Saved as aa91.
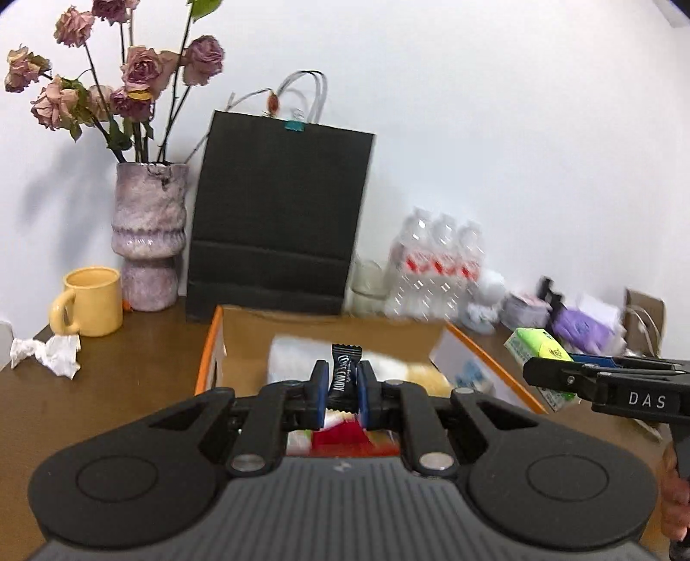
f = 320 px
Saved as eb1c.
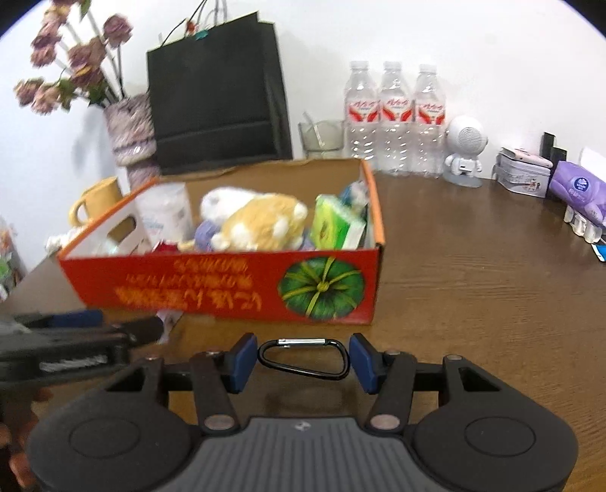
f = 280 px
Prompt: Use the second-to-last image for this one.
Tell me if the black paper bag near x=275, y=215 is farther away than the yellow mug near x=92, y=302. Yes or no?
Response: Yes

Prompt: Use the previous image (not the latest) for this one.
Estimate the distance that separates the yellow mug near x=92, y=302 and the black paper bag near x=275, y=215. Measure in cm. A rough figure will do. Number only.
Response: 30

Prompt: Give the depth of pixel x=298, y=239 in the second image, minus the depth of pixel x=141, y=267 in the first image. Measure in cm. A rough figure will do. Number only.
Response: -15

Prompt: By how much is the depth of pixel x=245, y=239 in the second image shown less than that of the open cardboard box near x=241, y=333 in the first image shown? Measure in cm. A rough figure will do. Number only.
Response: 17

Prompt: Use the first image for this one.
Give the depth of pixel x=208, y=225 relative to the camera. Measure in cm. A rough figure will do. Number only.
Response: 45

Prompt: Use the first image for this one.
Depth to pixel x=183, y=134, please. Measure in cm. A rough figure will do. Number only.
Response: 48

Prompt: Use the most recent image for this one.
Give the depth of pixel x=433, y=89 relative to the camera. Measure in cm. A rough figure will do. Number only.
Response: 39

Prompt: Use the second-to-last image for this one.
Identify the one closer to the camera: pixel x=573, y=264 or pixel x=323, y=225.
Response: pixel x=323, y=225

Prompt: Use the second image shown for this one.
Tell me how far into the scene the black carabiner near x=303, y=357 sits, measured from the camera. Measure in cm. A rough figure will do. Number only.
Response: 19

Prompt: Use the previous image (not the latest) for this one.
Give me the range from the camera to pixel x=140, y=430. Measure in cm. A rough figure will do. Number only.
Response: 6

